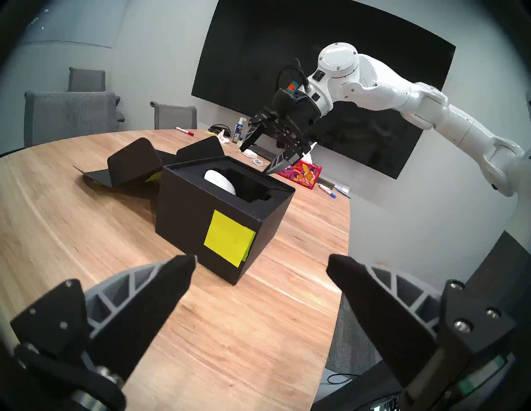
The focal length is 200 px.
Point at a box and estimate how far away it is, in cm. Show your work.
Position in the image: (305, 173)
Endpoints: (294, 181), (304, 161)
Size in pixels = sqrt((304 - 294)^2 + (181 - 161)^2) = 22 px
True size ≈ 11.8 cm
Depth = focal length * true size / size in pixels = 200 * 11.8 / 22 = 107.3 cm
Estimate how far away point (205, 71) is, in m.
1.456
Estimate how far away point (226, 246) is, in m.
0.356
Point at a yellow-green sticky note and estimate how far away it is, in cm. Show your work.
Position in the image: (229, 238)
Endpoints: (208, 228), (248, 250)
Size in pixels = sqrt((248 - 208)^2 + (250 - 228)^2) = 46 px
True size ≈ 8.2 cm
Depth = focal length * true size / size in pixels = 200 * 8.2 / 46 = 35.7 cm
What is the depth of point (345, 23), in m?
1.061
